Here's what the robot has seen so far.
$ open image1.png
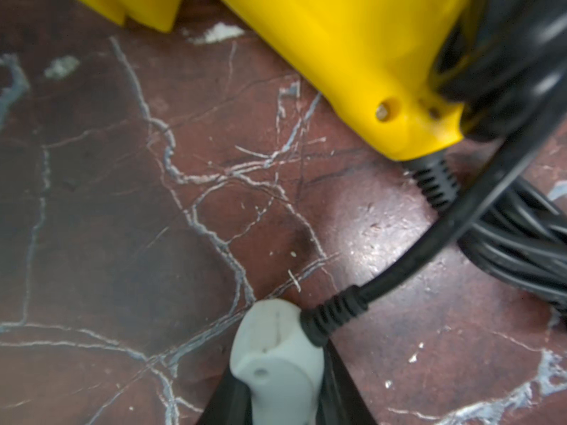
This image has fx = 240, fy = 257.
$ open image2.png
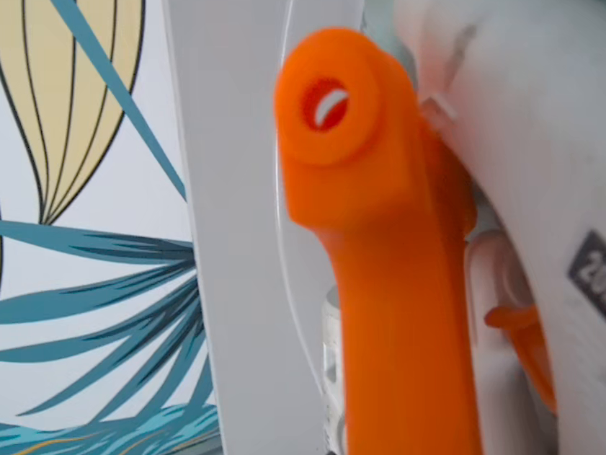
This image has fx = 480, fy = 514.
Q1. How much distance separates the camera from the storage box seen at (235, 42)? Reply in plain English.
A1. The storage box seen at (235, 42) sits about 0.216 meters away.

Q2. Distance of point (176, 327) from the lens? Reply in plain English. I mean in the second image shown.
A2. That's 0.425 meters.

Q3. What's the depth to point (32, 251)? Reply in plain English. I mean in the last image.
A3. Point (32, 251) sits about 0.323 meters away.

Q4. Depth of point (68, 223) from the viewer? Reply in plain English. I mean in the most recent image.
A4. Around 0.319 meters.

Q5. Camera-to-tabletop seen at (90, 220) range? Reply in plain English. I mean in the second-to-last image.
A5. Around 0.085 meters.

